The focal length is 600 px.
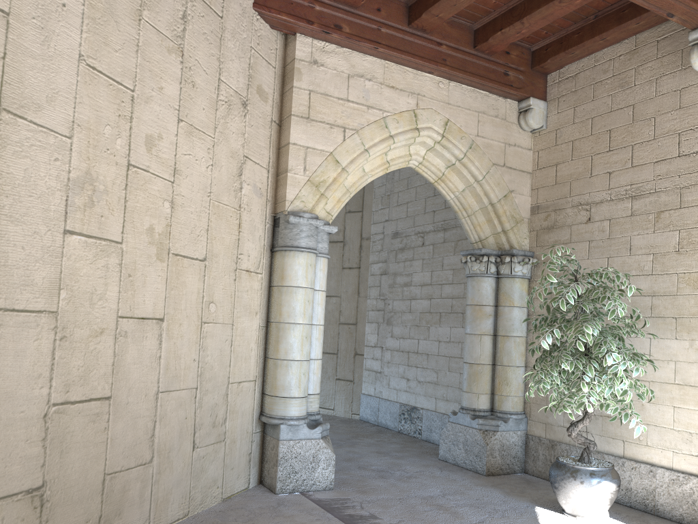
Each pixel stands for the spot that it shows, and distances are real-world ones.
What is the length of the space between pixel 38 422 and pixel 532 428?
3.59 metres

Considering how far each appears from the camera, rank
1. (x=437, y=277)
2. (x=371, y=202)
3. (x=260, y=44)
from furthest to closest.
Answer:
(x=371, y=202) → (x=437, y=277) → (x=260, y=44)

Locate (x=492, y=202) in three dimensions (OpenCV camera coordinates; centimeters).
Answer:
(112, -69, 472)

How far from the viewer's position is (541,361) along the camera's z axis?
3.60 metres

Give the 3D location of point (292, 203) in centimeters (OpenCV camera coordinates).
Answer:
(-37, -55, 388)

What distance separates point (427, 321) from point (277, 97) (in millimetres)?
2832

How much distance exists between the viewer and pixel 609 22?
4128 mm

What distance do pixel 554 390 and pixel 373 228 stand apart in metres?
3.92

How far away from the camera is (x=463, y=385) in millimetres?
4852

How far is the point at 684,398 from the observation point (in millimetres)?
3647

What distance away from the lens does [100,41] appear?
2486mm

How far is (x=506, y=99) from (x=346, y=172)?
1.63 meters

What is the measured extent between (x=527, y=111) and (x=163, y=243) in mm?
3178

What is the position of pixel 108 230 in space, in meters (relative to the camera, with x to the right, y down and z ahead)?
(-1.02, -0.25, 2.56)

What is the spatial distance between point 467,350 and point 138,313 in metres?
2.84

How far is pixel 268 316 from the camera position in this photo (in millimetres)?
3944

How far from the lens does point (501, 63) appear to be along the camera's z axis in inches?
182

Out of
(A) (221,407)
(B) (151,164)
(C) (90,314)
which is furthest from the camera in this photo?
(A) (221,407)

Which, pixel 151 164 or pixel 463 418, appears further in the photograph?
pixel 463 418

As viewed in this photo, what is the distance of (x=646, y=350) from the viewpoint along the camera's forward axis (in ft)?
12.8

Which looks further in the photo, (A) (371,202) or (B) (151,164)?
(A) (371,202)

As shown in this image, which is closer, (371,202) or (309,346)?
(309,346)

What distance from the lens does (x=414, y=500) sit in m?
3.76
